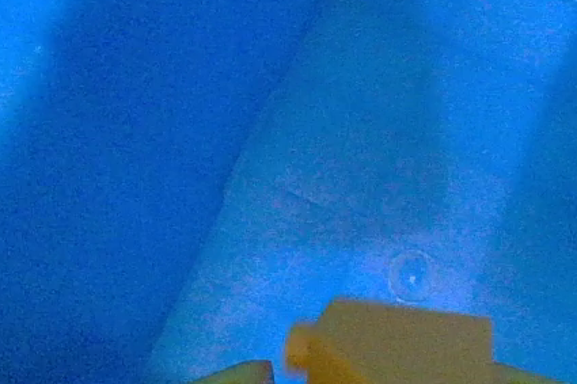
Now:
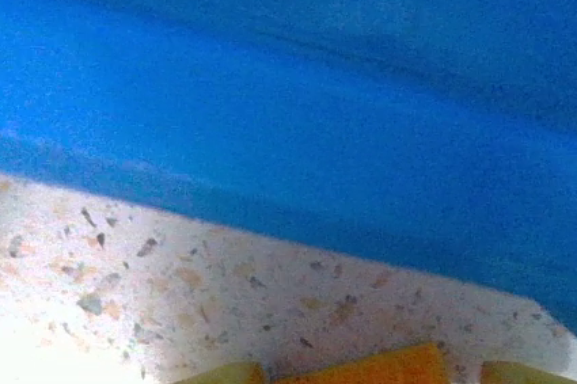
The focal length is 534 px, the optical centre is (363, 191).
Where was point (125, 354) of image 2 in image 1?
out of view
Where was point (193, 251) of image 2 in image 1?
out of view
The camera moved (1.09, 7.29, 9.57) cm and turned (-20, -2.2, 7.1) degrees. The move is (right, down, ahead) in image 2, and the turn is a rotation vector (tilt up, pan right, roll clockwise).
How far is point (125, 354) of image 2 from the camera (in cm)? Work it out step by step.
In image 1: out of view, so can't triangulate
Estimated depth ≈ 9.3 cm
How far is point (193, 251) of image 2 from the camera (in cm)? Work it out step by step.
In image 1: out of view, so can't triangulate
Estimated depth ≈ 9.0 cm
